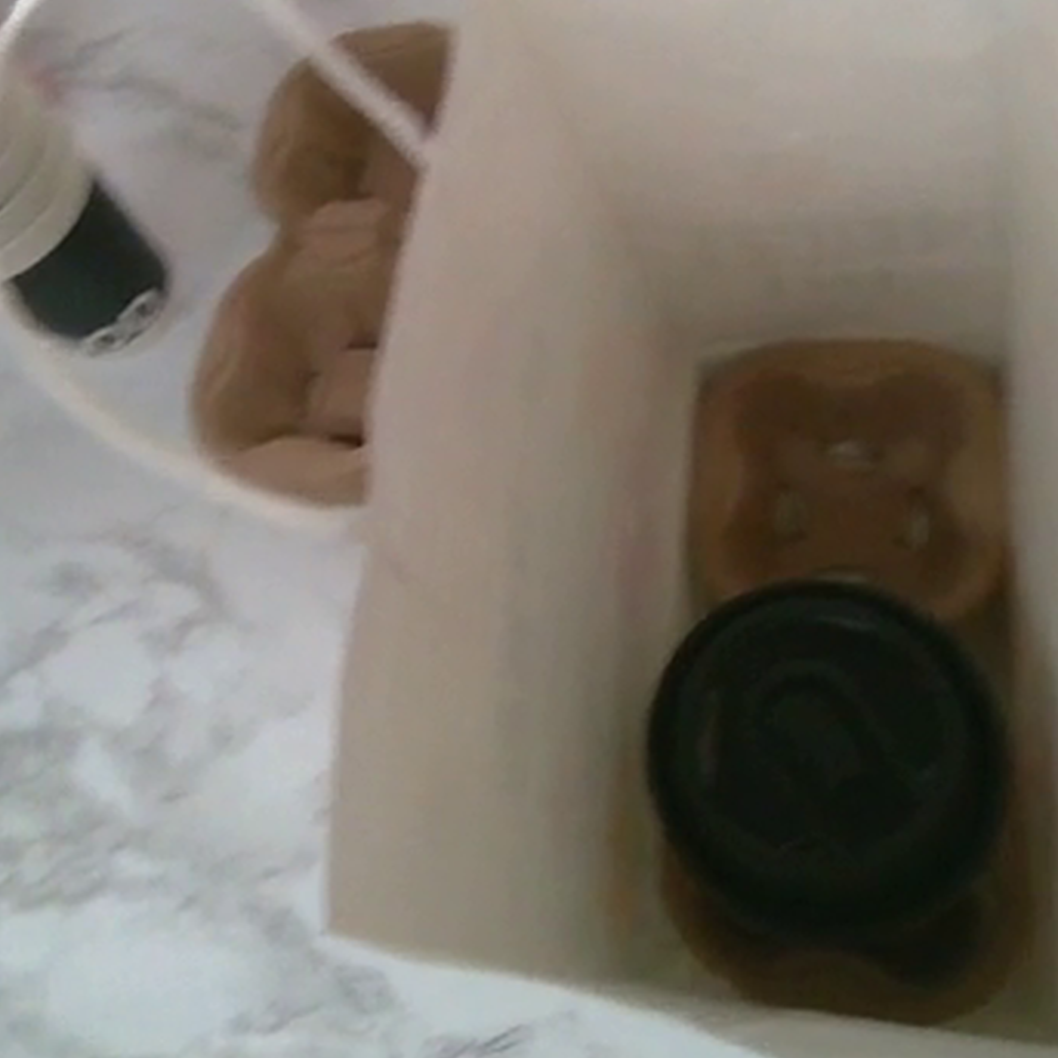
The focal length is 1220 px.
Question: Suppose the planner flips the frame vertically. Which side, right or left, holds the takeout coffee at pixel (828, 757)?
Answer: right

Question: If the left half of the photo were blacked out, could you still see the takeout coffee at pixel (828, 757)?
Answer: yes

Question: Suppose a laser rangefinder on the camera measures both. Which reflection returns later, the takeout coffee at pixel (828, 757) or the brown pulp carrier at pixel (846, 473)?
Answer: the brown pulp carrier

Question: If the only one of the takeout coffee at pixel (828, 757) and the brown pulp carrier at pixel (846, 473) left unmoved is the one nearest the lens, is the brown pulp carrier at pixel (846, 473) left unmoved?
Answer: no

